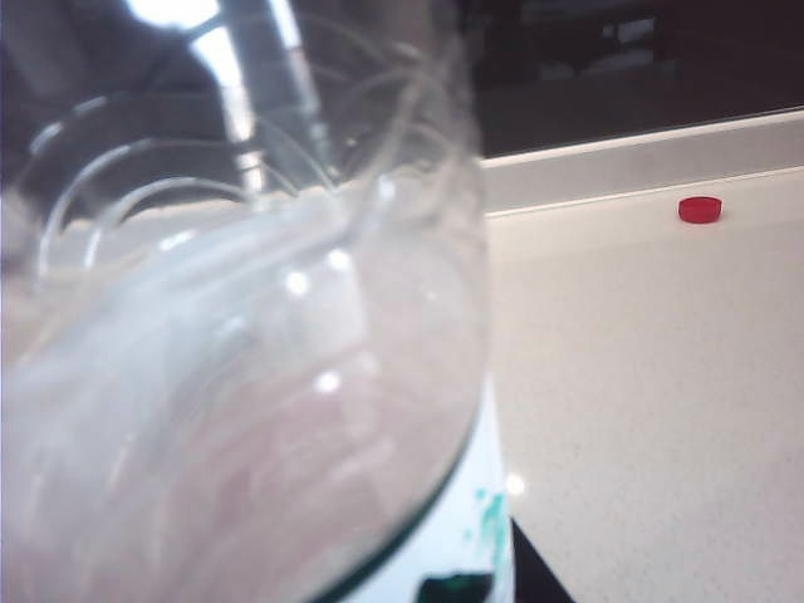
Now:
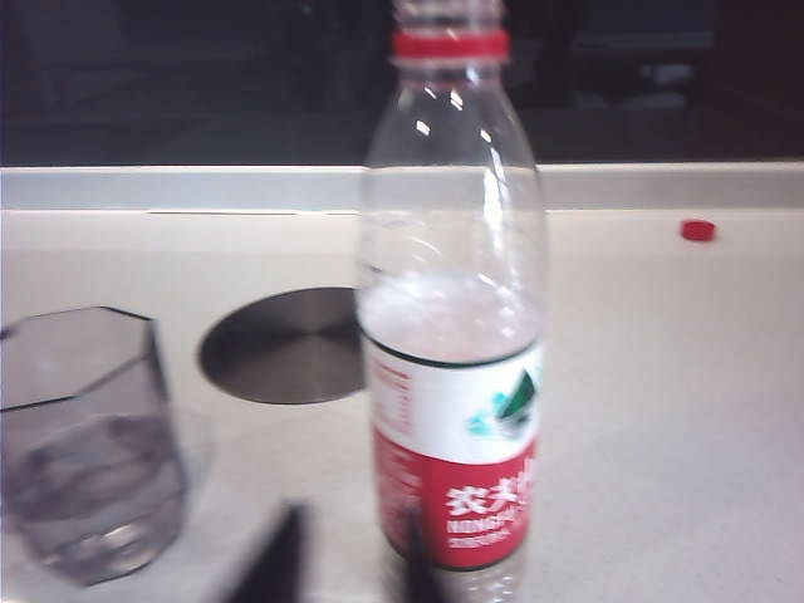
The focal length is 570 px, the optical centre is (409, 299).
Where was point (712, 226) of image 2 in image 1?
[716, 201]
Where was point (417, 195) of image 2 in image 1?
out of view
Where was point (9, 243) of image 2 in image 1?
out of view
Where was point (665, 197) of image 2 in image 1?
[653, 174]
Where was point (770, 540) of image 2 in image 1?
out of view
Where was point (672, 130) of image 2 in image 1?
[650, 92]
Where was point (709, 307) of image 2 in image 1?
[734, 314]
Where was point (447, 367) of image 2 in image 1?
out of view
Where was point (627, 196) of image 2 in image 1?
[608, 179]
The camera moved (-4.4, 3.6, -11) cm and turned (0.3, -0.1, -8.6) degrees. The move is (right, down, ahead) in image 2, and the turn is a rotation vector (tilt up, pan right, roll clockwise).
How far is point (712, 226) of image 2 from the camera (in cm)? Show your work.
In image 1: (716, 201)
Lens distortion: small
Without the rotation = (716, 201) rotated by (-0.3, 0.1, 8.6) degrees = (728, 251)
Disparity in y = 251 - 226 = 25 px
Pixels from centre = 251 - 299 = -48 px
Depth = (focal length × move down - pixels from centre × move ahead) / disparity = (570 × 3.6 - (-48) × (-11)) / 25 = (2052 - 528) / 25 = 1524 / 25 = 61.0 cm
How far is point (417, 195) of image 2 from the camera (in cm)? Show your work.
In image 1: out of view, so can't triangulate
Depth ≈ 15.7 cm
